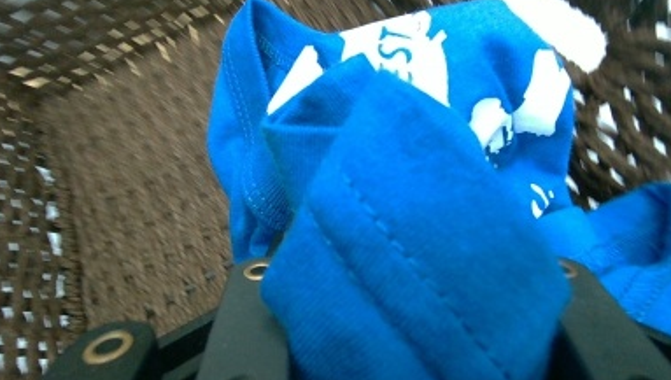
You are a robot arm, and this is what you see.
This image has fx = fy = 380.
Prompt: Camera distance of point [62, 175], in cm? Round it.
Response: 24

Prompt: Between point [16, 239] and point [114, 97], which is further from where the shot was taken?
Response: point [114, 97]

Prompt: Compared to point [605, 107], how much farther from the lens is point [572, 184], in cm? Round it.
Response: 4

